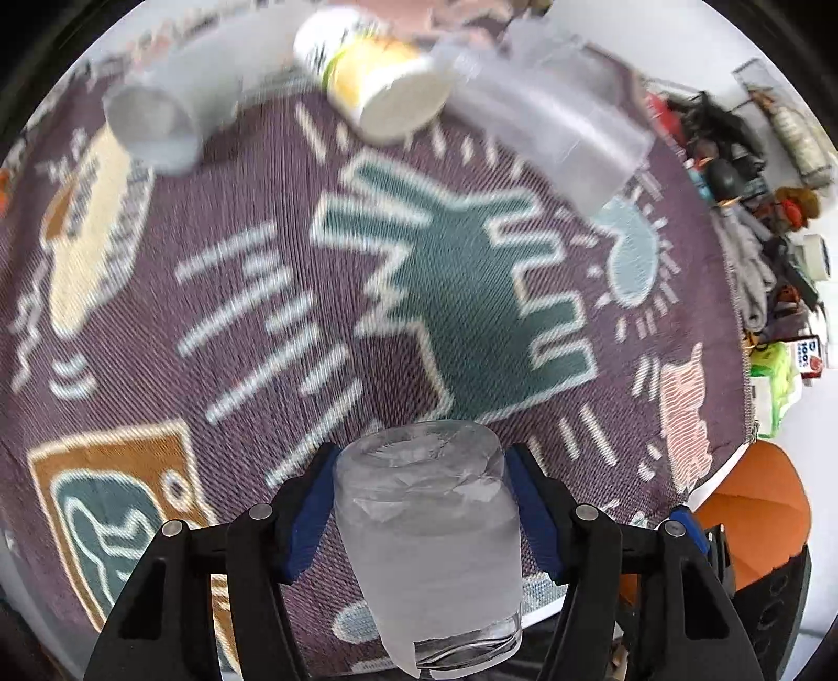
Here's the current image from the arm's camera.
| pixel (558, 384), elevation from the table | 0.000 meters |
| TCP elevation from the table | 0.035 meters |
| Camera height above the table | 0.164 meters |
